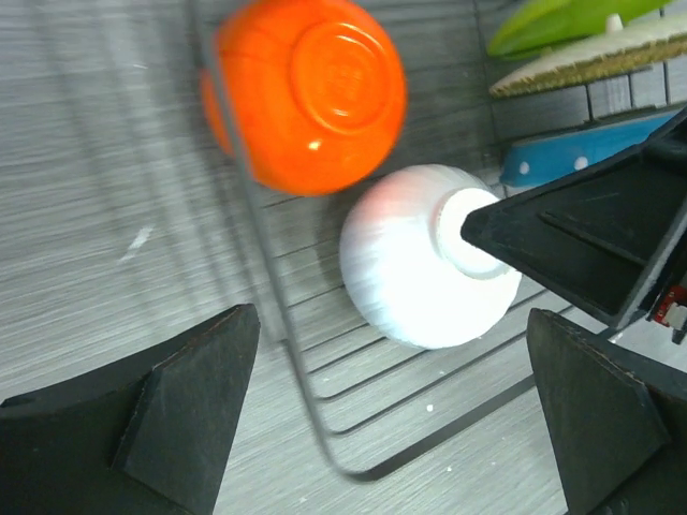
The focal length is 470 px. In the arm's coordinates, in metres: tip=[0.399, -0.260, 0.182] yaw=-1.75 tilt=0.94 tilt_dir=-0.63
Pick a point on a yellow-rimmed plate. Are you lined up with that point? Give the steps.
Yellow-rimmed plate: pixel (630, 48)
Where the gripper would land if lowered vertically: (259, 274)
Gap right in the image ≈ 0.167 m
Gap up in the image ≈ 0.125 m
Image right, in the arm's axes = (cos(yaw), sin(yaw)) = (cos(-1.75), sin(-1.75)) = (-0.178, -0.984)
Image up, in the arm's axes = (-sin(yaw), cos(yaw)) = (0.984, -0.178)
Move = gap right × image right + gap up × image up = 0.167 × (-0.178, -0.984) + 0.125 × (0.984, -0.178) = (0.093, -0.187) m
Target = tip + move = (0.399, -0.260) + (0.093, -0.187) = (0.492, -0.447) m
Distance to move = √(0.093² + (-0.187)²) = 0.209 m
Lined up (within 0.02 m)? 0.209 ≥ 0.02, so no
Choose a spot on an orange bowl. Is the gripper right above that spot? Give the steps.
Orange bowl: pixel (309, 92)
Where the gripper would land if lowered vertically: (259, 274)
Gap right in the image ≈ 0.004 m
Gap up in the image ≈ 0.090 m
Image right, in the arm's axes = (cos(yaw), sin(yaw)) = (cos(-1.75), sin(-1.75)) = (-0.178, -0.984)
Image up, in the arm's axes = (-sin(yaw), cos(yaw)) = (0.984, -0.178)
Move = gap right × image right + gap up × image up = 0.004 × (-0.178, -0.984) + 0.090 × (0.984, -0.178) = (0.088, -0.020) m
Target = tip + move = (0.399, -0.260) + (0.088, -0.020) = (0.487, -0.280) m
Distance to move = √(0.088² + (-0.020)²) = 0.090 m
Lined up (within 0.02 m)? 0.090 ≥ 0.02, so no
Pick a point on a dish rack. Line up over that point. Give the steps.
Dish rack: pixel (276, 279)
Where the gripper would land if lowered vertically: (259, 274)
Gap right in the image ≈ 0.011 m
Gap up in the image ≈ -0.004 m
Image right, in the arm's axes = (cos(yaw), sin(yaw)) = (cos(-1.75), sin(-1.75)) = (-0.178, -0.984)
Image up, in the arm's axes = (-sin(yaw), cos(yaw)) = (0.984, -0.178)
Move = gap right × image right + gap up × image up = 0.011 × (-0.178, -0.984) + (-0.004) × (0.984, -0.178) = (-0.006, -0.010) m
Target = tip + move = (0.399, -0.260) + (-0.006, -0.010) = (0.393, -0.270) m
Distance to move = √((-0.006)² + (-0.010)²) = 0.012 m
Lined up to begin with (within 0.02 m)? 0.012 < 0.02, so yes
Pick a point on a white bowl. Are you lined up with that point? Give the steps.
White bowl: pixel (417, 268)
Where the gripper would land if lowered vertically: (259, 274)
Gap right in the image ≈ 0.062 m
Gap up in the image ≈ 0.006 m
Image right, in the arm's axes = (cos(yaw), sin(yaw)) = (cos(-1.75), sin(-1.75)) = (-0.178, -0.984)
Image up, in the arm's axes = (-sin(yaw), cos(yaw)) = (0.984, -0.178)
Move = gap right × image right + gap up × image up = 0.062 × (-0.178, -0.984) + 0.006 × (0.984, -0.178) = (-0.005, -0.062) m
Target = tip + move = (0.399, -0.260) + (-0.005, -0.062) = (0.394, -0.322) m
Distance to move = √((-0.005)² + (-0.062)²) = 0.062 m
Lined up (within 0.02 m)? 0.062 ≥ 0.02, so no
